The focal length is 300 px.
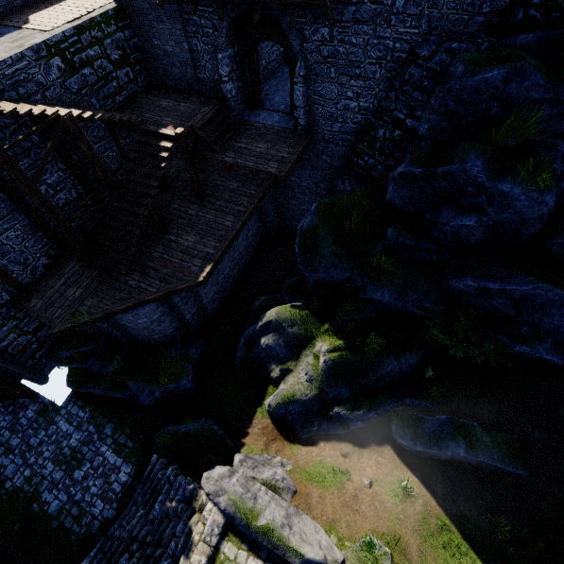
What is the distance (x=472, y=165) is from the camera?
749 cm

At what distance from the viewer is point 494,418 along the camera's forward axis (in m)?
9.65

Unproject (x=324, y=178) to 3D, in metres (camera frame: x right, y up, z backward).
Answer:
(1.96, 4.85, -14.02)

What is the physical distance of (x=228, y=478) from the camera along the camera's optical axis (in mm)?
8568

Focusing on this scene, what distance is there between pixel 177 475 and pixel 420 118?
554 inches

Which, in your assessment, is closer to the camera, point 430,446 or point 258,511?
point 258,511

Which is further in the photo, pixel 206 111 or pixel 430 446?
pixel 206 111

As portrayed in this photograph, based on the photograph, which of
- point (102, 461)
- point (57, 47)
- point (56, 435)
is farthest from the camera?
point (56, 435)

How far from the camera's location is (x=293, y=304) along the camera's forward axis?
1165cm

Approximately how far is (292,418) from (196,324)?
6167 mm

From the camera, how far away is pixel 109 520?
10271 mm

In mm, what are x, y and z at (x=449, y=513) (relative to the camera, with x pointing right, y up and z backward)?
(4883, -6756, -8936)

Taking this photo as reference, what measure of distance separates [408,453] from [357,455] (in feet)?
5.63

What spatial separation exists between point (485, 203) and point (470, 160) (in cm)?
120

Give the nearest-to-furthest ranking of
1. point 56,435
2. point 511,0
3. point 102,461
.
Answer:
point 511,0
point 102,461
point 56,435

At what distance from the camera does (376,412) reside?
35.0 ft

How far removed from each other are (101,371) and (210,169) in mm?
10548

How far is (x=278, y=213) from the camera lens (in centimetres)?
1731

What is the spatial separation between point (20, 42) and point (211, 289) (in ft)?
34.4

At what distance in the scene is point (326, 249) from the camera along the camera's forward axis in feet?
35.8

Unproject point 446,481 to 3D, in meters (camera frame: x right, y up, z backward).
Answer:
(5.17, -6.26, -9.61)

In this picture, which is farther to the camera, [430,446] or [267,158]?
[267,158]

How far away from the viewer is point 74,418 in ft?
41.1
